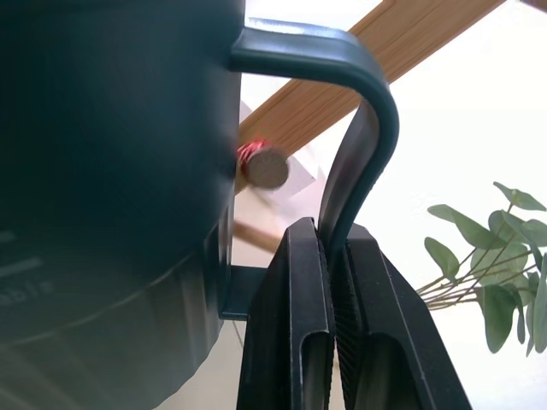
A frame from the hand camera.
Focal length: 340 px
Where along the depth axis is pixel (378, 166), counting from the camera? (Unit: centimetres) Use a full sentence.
Looking through the camera, pixel (378, 166) is about 6.3 cm away.
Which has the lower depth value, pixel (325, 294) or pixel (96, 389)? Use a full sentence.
Out of pixel (325, 294) and pixel (96, 389), closest to the camera is pixel (325, 294).
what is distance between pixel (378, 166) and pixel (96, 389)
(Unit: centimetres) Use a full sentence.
The segment joining pixel (378, 166) and pixel (96, 389) has a length of 8.9 cm.
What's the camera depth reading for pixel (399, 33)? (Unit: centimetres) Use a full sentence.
As far as I can tell, pixel (399, 33) is 11.7 cm from the camera.
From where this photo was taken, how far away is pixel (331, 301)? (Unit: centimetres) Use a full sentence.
The scene depth at pixel (331, 301) is 6.3 cm.
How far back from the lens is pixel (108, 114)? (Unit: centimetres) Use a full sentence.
The photo places pixel (108, 114) at a depth of 5.4 cm.
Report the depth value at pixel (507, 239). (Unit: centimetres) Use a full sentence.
From the viewpoint of this photo, pixel (507, 239) is 37.2 cm away.
